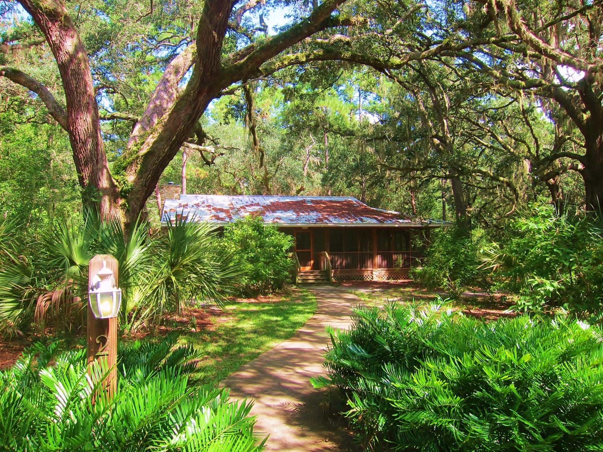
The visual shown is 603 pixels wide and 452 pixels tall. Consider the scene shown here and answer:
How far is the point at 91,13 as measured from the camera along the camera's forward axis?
1519 cm

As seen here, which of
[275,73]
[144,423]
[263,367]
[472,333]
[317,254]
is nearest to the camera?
[144,423]

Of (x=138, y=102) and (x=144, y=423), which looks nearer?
(x=144, y=423)

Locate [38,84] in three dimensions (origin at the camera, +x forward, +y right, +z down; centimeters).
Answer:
(813, -530, -285)

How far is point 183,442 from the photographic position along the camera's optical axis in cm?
207

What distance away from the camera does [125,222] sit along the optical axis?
8142mm

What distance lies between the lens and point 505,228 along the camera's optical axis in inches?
528

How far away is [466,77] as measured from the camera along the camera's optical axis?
579 inches

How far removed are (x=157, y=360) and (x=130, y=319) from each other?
14.8ft

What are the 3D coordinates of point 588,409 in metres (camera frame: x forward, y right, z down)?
(2.52, 1.79, 1.14)

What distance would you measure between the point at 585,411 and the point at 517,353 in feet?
1.72

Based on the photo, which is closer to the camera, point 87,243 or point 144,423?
point 144,423

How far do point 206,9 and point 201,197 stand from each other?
572 inches

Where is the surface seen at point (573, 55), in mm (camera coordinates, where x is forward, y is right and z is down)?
(11450, 7718, -4850)

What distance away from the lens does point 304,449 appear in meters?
3.62

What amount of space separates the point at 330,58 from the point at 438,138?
8916 mm

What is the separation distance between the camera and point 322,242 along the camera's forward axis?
20.2 m

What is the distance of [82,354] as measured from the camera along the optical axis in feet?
10.1

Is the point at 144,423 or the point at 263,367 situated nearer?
the point at 144,423

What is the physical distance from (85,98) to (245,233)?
7.02 metres

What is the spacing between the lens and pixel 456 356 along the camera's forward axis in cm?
319

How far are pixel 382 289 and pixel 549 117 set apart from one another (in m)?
8.75

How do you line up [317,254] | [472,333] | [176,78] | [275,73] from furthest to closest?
1. [317,254]
2. [275,73]
3. [176,78]
4. [472,333]
